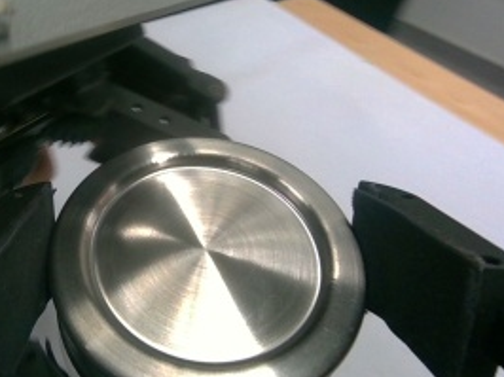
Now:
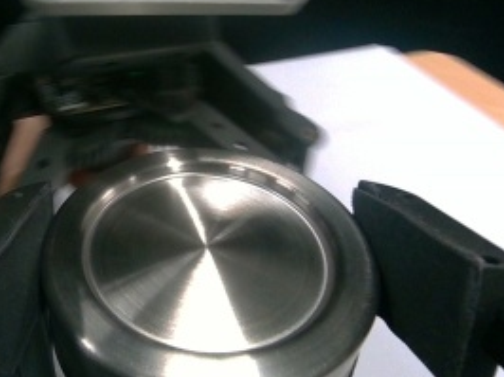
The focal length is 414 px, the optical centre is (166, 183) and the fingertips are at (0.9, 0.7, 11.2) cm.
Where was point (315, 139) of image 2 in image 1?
[223, 94]
